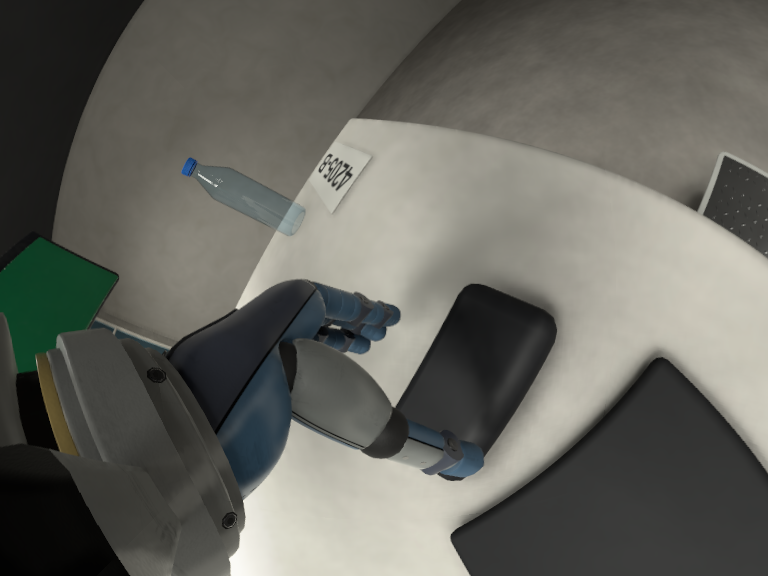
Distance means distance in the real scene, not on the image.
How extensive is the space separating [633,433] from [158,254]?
14.596 feet

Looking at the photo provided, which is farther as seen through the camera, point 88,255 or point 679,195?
point 88,255

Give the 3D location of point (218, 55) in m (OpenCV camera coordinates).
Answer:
(-1.872, -2.630, 2.235)

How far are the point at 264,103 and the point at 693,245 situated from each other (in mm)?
3769

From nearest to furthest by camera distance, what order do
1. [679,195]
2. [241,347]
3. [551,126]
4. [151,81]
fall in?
[241,347] → [679,195] → [551,126] → [151,81]

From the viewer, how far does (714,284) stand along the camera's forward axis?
78mm

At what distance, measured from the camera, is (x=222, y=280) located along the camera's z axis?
3767mm

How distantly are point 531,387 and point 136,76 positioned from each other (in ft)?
13.900

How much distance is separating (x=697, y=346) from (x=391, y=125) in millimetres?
461

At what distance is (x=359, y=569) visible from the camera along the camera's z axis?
16.2 cm

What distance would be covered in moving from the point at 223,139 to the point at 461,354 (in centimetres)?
375.1

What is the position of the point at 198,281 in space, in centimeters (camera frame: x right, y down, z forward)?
(-262.6, -9.2, 362.0)

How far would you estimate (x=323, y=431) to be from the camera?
7.7 centimetres

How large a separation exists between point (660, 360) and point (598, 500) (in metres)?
0.067

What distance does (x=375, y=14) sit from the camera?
8.353ft

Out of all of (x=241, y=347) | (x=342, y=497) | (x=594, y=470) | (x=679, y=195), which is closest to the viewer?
(x=241, y=347)

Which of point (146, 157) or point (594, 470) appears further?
point (146, 157)

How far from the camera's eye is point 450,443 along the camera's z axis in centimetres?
9.8

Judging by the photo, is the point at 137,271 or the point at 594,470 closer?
the point at 594,470

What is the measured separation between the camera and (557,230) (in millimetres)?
162

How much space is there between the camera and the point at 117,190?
2502mm

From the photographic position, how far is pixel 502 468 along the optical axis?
0.439 feet

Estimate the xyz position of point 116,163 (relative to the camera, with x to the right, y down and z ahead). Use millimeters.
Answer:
(-3279, -1526, 2333)
